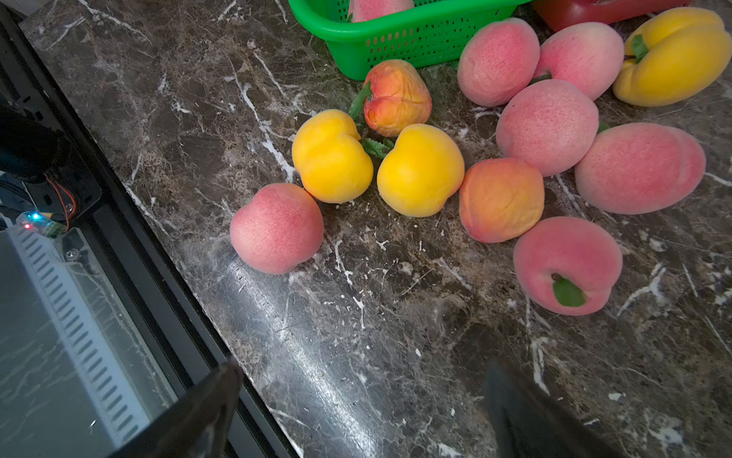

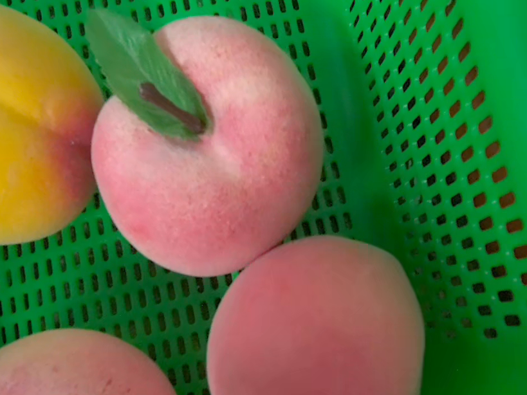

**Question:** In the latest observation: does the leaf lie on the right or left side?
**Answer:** left

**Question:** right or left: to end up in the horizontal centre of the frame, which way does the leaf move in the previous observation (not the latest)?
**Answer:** left

